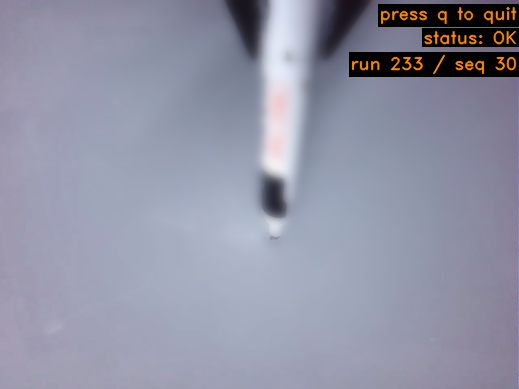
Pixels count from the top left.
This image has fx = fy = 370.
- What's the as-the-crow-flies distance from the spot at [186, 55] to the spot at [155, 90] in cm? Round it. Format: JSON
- {"value_cm": 2}
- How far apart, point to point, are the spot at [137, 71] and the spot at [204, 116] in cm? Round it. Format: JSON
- {"value_cm": 4}
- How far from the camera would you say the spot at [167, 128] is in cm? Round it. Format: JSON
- {"value_cm": 17}
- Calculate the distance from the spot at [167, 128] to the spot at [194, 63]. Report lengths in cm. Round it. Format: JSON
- {"value_cm": 3}
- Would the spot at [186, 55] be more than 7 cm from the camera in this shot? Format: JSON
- {"value": true}
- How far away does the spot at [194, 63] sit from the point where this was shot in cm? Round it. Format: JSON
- {"value_cm": 17}
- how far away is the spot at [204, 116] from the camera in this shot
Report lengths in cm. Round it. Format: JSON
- {"value_cm": 17}
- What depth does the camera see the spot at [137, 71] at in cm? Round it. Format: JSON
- {"value_cm": 17}
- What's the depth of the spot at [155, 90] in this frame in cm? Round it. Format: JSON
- {"value_cm": 17}
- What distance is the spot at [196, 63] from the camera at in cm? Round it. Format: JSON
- {"value_cm": 17}
